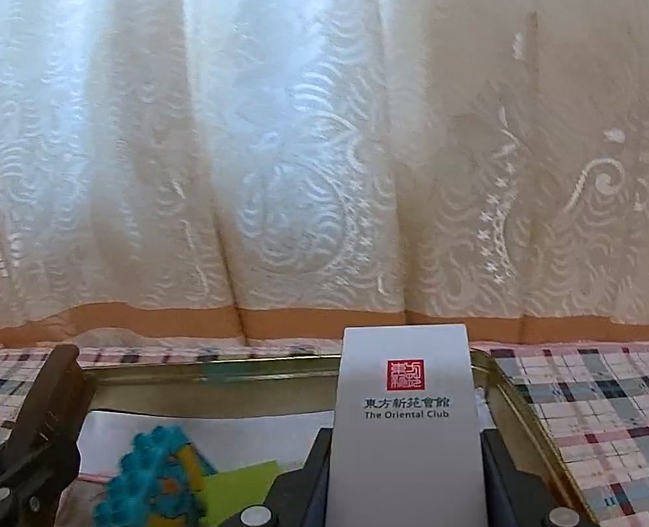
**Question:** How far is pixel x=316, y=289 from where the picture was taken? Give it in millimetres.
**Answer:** Pixel x=316, y=289 sits about 338 millimetres away.

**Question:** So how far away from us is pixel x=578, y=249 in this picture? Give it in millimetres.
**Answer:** Roughly 284 millimetres.

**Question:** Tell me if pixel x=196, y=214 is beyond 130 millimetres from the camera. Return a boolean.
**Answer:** true

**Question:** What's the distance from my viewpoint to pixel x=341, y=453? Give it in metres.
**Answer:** Maybe 0.097 metres.

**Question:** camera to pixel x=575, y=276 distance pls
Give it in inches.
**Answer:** It's roughly 11.5 inches from the lens.

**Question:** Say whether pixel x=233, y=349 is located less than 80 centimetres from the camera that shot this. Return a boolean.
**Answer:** true

